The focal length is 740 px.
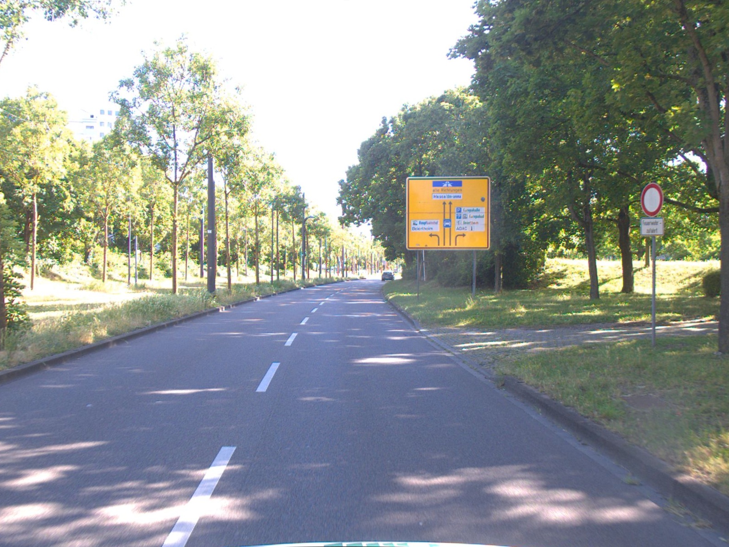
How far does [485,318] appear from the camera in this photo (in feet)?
69.4

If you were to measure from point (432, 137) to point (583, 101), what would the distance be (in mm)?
35419

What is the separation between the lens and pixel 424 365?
485 inches

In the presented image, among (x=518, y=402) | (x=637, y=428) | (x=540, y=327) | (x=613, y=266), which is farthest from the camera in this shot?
(x=613, y=266)

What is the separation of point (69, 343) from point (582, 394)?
28.5 feet

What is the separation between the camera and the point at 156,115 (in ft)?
75.2

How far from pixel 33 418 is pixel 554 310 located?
17860mm

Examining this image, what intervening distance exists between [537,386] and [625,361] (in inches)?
87.1

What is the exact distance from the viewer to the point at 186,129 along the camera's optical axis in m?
26.4

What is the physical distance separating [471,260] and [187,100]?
21.4 m

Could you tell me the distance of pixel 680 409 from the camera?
7.65 metres

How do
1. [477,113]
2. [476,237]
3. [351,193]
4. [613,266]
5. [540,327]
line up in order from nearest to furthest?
[540,327]
[476,237]
[477,113]
[613,266]
[351,193]

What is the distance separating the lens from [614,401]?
25.7ft

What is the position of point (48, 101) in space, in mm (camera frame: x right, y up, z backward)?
(-15180, 7874, -34939)

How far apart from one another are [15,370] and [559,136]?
69.1ft

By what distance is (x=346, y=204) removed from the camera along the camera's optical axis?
229 ft

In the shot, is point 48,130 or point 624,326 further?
point 48,130

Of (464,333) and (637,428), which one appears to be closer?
(637,428)

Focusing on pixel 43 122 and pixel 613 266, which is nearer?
pixel 43 122

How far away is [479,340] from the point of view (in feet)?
53.7

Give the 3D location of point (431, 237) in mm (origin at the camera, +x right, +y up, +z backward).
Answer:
(2849, 1480, -31534)

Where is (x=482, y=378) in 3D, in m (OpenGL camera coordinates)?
(1.76, -1.49, -11.00)

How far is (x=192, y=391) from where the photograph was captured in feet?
30.4
